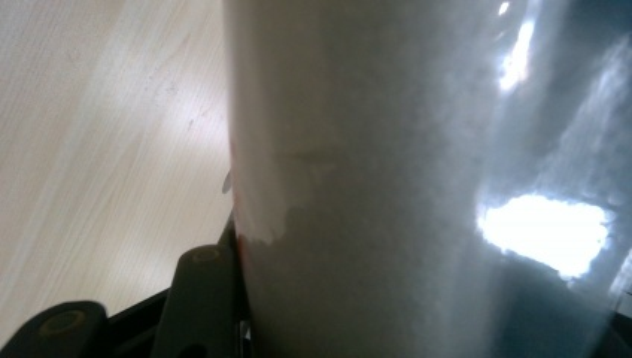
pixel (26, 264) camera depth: 18.9cm
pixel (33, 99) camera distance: 15.2cm
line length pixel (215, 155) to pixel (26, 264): 23.7cm
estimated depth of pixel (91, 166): 20.7cm
